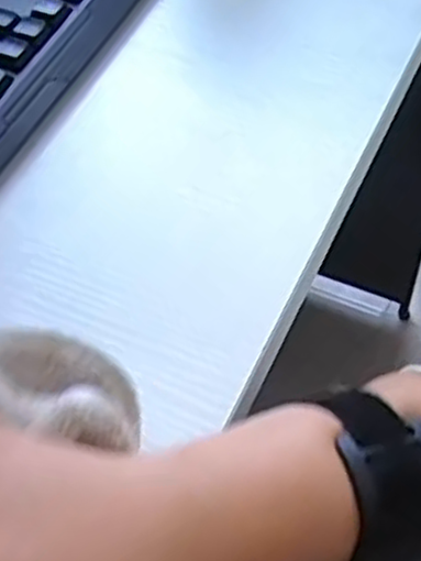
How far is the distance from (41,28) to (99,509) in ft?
0.929

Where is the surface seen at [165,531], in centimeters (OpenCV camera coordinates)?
(-1.4, 8.0, 26.1)

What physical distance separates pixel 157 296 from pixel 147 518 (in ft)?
0.536

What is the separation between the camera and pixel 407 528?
10.71 inches

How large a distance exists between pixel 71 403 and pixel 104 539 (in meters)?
0.056

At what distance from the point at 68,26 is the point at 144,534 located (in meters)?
0.302

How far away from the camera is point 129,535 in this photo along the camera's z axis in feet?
0.855

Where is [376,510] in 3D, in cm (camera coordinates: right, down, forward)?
(5.5, 7.6, 26.7)

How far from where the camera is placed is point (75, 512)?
26.3cm

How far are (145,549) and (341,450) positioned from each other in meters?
0.072

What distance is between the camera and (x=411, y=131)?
1.125 meters

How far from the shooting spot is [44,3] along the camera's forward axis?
45.2cm

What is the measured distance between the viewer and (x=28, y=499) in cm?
26.3

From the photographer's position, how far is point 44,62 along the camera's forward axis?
17.30 inches

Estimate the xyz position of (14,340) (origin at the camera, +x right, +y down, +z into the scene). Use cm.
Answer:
(-7.5, 2.3, 31.4)

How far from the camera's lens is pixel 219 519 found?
0.263 meters

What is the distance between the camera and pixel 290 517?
26.3 centimetres
